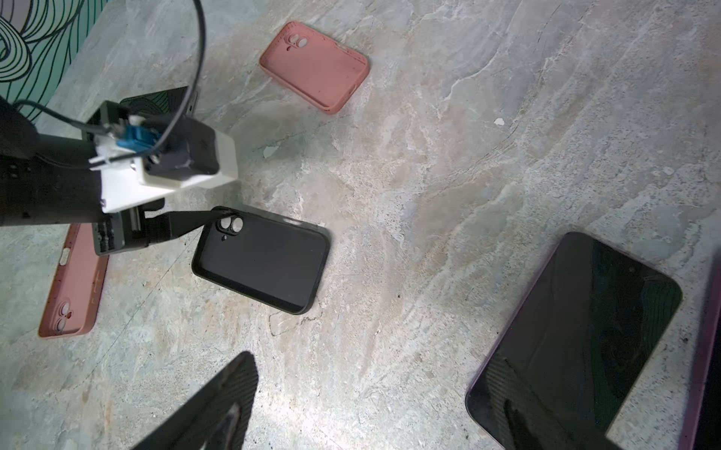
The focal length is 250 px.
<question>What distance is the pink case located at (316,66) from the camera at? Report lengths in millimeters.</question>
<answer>~315 millimeters</answer>
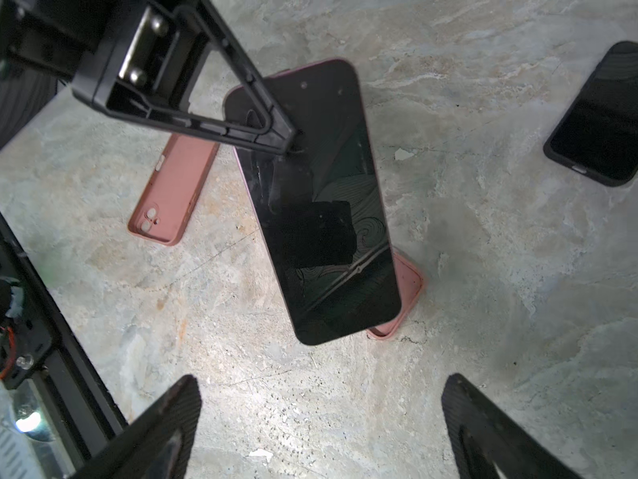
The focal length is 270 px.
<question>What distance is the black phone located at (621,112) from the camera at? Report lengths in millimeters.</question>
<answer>~263 millimeters</answer>
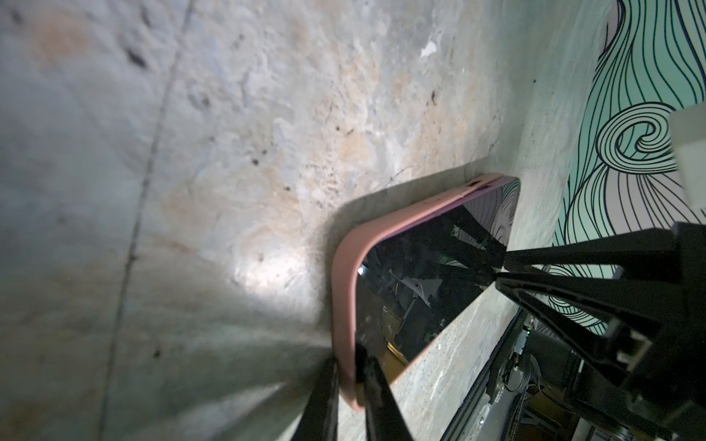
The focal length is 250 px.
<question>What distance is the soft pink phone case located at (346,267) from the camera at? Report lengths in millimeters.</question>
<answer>~77 millimeters</answer>
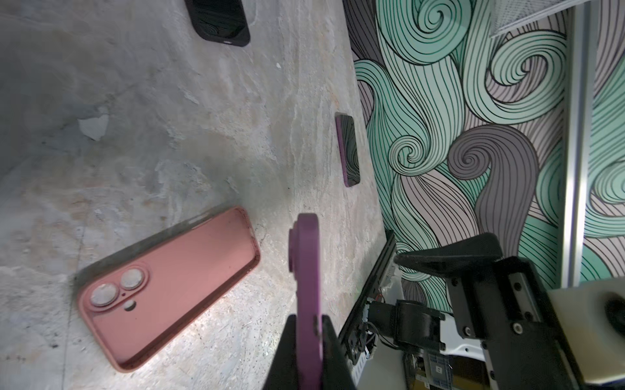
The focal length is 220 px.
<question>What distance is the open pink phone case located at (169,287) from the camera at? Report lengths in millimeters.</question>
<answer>~196 millimeters</answer>
